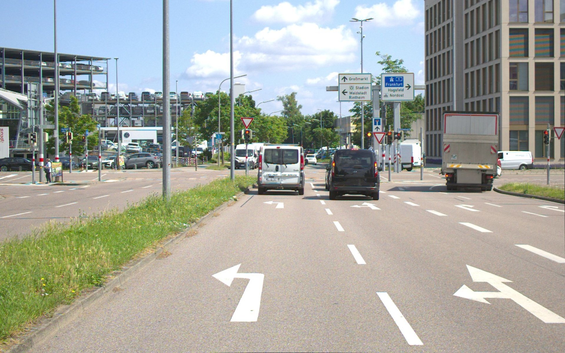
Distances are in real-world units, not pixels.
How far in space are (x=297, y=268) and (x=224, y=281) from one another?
181 centimetres

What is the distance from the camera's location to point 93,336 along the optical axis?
28.0ft

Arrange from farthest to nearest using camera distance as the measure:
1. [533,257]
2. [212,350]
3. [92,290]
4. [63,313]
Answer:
[533,257]
[92,290]
[63,313]
[212,350]

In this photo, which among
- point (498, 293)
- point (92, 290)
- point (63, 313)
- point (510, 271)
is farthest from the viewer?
point (510, 271)

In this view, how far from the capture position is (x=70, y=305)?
9.35m

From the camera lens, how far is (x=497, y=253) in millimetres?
15899

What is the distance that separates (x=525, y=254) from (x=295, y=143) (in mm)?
24453

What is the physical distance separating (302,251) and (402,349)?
26.6ft

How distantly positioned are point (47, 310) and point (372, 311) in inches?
127

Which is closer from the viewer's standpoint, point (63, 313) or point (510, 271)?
point (63, 313)

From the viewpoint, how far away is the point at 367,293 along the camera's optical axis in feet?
37.3

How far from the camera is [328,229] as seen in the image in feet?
67.3

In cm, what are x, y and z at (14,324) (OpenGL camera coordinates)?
(-201, -114, -763)

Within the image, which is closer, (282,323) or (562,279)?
(282,323)

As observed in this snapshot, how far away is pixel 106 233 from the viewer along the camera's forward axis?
52.0 ft

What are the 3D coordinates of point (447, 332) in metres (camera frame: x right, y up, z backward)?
(1.49, -1.42, -9.00)

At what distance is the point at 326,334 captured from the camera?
8.81 meters

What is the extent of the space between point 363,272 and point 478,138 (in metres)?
34.5

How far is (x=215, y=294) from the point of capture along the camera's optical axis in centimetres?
1113

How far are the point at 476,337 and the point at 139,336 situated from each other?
2921mm

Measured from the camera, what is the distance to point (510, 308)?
33.7ft

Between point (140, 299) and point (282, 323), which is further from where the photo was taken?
point (140, 299)

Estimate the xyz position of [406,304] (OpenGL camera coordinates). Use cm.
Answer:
(131, -136, -1048)
